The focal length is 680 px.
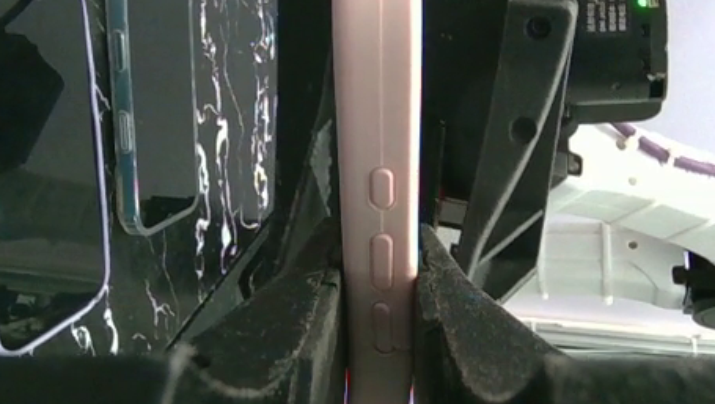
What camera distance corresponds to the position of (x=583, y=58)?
11.46 inches

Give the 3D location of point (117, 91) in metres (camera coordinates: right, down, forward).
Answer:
(-0.121, -0.056, 0.345)

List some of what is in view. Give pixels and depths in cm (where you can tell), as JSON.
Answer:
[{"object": "pink phone case", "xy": [374, 80], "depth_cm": 9.6}, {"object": "lavender-edged phone", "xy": [18, 156], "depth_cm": 27.0}, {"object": "clear-edged phone", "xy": [156, 88]}]

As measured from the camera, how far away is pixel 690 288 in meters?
0.49

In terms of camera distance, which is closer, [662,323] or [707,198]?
[707,198]

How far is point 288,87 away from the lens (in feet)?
0.76

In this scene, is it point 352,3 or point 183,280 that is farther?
point 183,280

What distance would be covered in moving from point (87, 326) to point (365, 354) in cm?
27.0

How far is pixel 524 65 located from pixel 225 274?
348mm

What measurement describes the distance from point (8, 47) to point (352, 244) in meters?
0.21

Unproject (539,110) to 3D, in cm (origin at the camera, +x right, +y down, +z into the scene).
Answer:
(5.8, -2.9, 21.3)

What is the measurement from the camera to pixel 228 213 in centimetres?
50.5

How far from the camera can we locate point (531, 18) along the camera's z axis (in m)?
0.21

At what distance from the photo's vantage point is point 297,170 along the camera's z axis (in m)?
0.22

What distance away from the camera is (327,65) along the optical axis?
226 mm

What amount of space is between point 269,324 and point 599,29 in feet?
0.81

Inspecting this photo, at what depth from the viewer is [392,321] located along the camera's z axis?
0.11 meters
